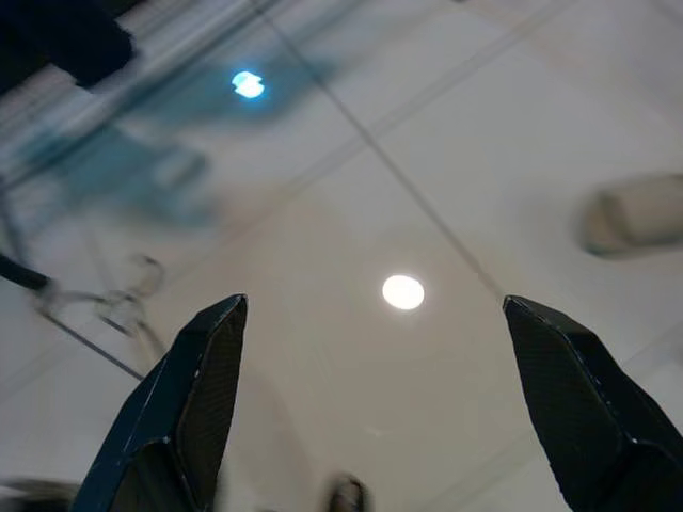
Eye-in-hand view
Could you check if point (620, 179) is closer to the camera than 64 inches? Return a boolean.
True
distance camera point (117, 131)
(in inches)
36.9
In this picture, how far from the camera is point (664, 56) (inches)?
32.6
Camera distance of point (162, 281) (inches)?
32.0
